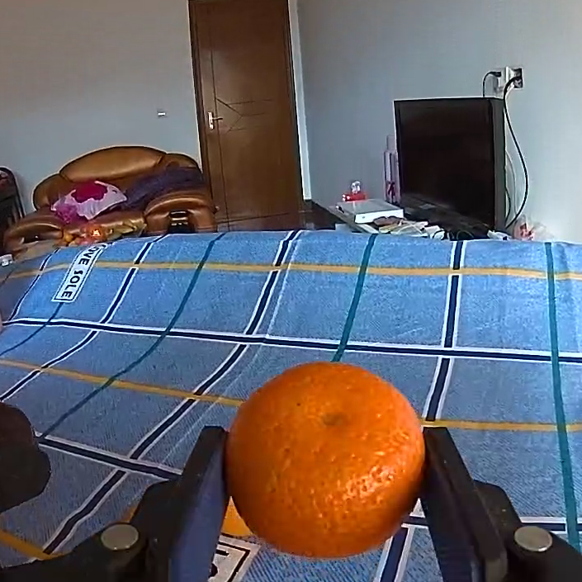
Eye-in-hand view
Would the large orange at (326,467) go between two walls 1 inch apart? No
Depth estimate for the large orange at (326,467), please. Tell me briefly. The large orange at (326,467) sits about 3.8 inches away.
